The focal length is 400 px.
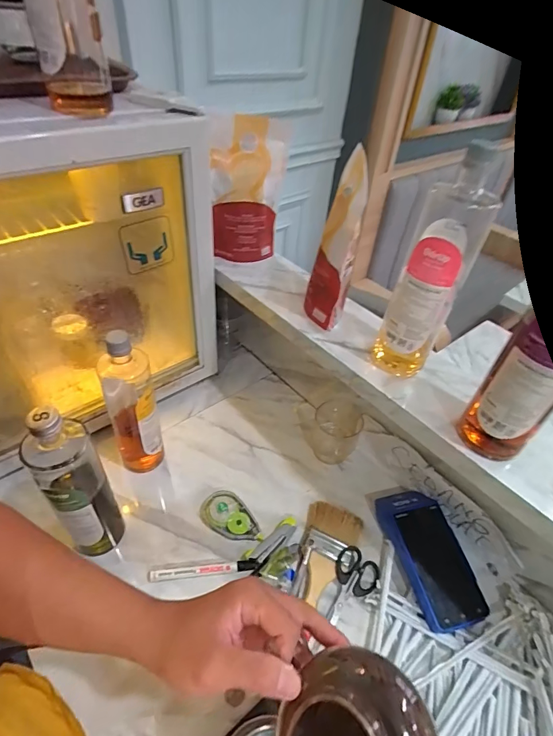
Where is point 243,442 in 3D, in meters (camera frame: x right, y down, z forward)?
(-0.062, 0.139, 0.746)

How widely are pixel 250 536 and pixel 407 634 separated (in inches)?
9.70

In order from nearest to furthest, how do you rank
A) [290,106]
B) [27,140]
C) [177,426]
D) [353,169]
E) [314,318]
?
1. [27,140]
2. [353,169]
3. [314,318]
4. [177,426]
5. [290,106]

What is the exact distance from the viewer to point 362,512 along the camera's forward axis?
2.151ft

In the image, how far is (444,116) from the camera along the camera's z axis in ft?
5.26

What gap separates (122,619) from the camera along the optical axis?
0.30 m

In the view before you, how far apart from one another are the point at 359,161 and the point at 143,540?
60.5 cm

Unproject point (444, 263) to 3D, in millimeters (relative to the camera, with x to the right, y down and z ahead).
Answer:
(177, -109, 420)

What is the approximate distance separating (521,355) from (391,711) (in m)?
0.30

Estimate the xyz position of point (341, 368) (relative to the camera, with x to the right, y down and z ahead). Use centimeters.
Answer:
(8.8, 0.1, 54.2)

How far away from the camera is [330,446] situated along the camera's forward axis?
72.7 cm

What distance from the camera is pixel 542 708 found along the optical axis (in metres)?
0.48

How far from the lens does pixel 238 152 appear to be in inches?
24.51

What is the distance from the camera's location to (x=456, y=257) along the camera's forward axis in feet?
1.35

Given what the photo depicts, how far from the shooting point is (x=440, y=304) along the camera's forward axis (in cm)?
45.5

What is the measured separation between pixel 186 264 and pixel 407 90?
1.00 metres

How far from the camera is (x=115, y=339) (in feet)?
1.72

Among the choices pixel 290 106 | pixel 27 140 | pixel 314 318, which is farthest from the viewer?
pixel 290 106

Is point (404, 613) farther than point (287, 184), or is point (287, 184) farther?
point (287, 184)

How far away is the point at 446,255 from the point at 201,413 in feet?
1.75

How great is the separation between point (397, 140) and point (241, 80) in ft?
1.74

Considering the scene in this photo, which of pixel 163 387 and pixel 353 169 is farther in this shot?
pixel 163 387
